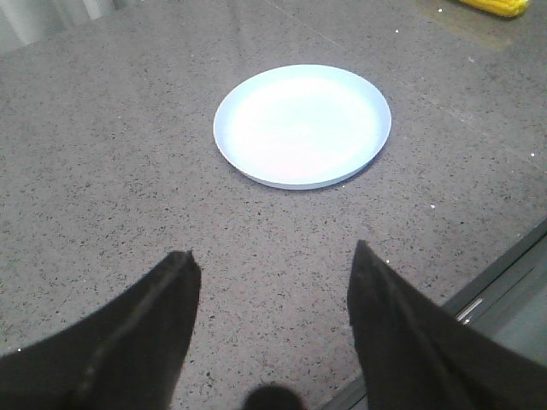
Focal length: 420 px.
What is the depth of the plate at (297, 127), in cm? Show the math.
True size ≈ 18.1 cm
Opposite edges: (214, 127), (390, 127)
Size in pixels = 390 - 214 = 176 px
Depth = focal length · true size / size in pixels = 420 · 18.1 / 176 = 43.2 cm
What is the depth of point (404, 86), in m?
0.484
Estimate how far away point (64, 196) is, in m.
0.423
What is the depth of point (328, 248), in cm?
35.7
